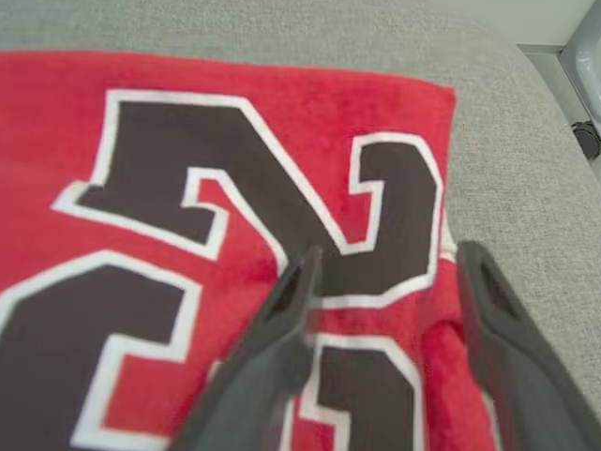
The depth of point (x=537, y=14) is 662 millimeters.
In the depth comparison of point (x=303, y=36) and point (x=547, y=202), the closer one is point (x=547, y=202).
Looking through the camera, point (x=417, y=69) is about 240 millimeters away.
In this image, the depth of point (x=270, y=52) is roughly 231 millimeters.
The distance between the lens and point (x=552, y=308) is 174 millimeters.
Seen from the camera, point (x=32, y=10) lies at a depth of 226 millimeters.
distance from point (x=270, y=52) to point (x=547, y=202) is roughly 153 millimeters
